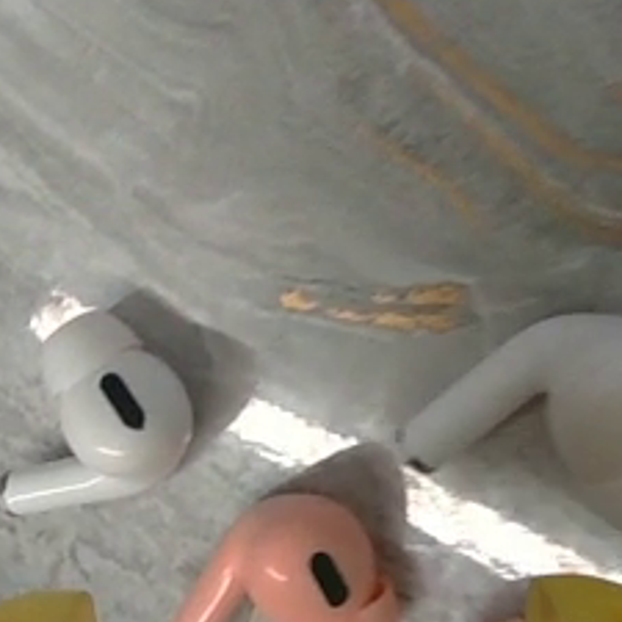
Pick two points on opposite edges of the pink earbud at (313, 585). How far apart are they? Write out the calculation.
True size: about 2.3 cm
Opposite edges: (207, 569), (396, 598)
Size in pixels = sqrt((396 - 207)^2 + (598 - 569)^2) = 191 px
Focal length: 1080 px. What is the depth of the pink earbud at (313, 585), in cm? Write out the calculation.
Depth = focal length * true size / size in pixels = 1080 * 2.3 / 191 = 13.0 cm
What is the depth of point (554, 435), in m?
0.11
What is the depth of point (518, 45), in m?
0.12
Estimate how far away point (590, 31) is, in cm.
11.2
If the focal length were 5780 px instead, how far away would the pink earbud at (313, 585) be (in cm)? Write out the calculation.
Depth = focal length * true size / size in pixels = 5780 * 2.3 / 191 = 69.6 cm
